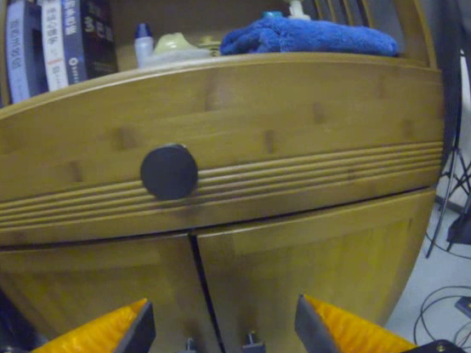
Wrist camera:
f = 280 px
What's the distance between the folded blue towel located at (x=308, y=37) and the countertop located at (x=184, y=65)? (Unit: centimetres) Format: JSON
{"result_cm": 12.9}
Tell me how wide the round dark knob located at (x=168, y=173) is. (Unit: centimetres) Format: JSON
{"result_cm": 4.1}
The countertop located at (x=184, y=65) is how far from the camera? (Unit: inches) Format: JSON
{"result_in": 7.0}
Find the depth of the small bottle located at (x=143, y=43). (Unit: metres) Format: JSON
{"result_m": 0.376}
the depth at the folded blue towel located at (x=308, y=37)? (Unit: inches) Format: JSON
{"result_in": 8.3}
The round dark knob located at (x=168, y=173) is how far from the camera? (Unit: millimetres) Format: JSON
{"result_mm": 190}
